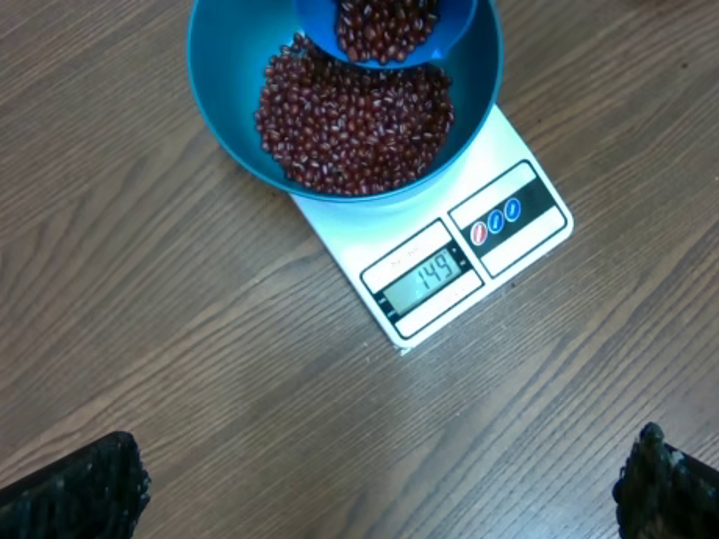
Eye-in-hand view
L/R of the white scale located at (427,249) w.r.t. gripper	right
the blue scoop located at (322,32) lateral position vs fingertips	4.3 cm to the left
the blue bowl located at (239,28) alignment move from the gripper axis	9.2 cm to the left / 7.6 cm up
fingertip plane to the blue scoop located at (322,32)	27.2 cm
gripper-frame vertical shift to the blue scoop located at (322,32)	7.4 cm up
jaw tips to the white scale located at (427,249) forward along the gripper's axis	24.9 cm
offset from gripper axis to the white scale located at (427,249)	2.3 cm to the right / 5.9 cm down
